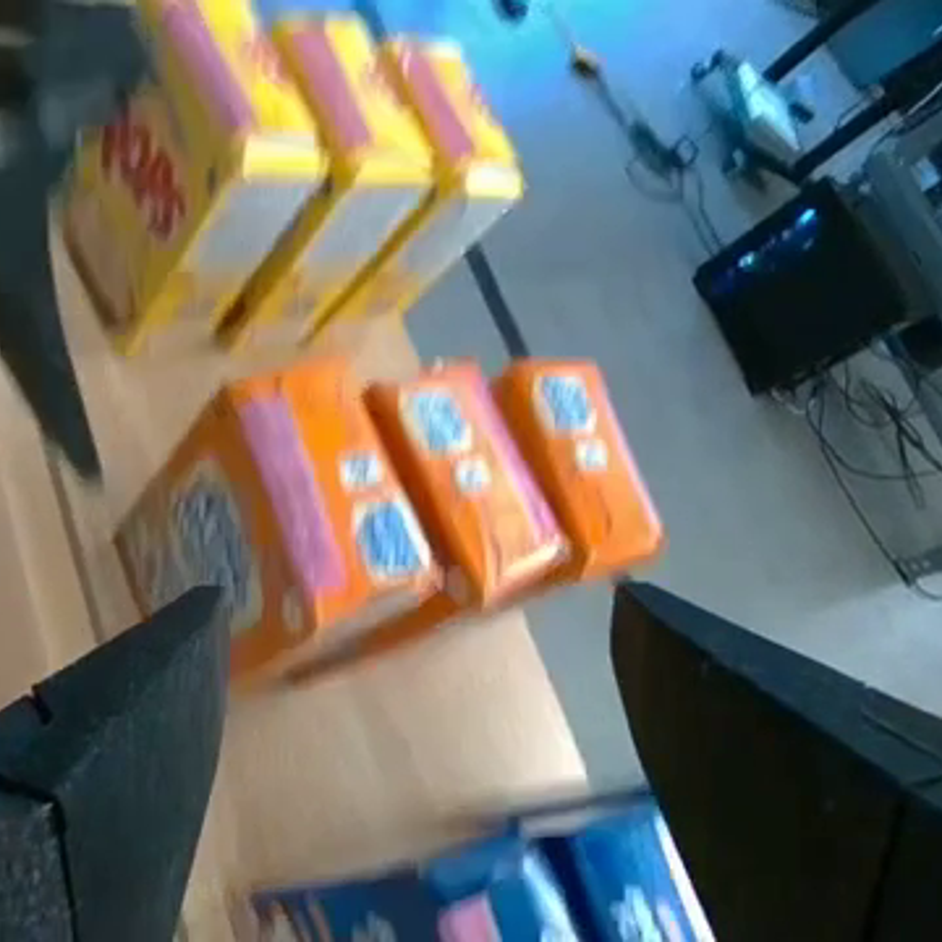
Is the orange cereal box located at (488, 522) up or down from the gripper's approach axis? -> down
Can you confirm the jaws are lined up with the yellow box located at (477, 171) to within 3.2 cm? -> No.
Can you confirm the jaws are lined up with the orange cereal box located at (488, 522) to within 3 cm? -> No.
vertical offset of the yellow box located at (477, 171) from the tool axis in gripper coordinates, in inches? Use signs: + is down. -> -1.9
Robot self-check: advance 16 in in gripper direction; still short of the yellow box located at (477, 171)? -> No.
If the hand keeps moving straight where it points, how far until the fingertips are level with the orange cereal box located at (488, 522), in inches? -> 5.1
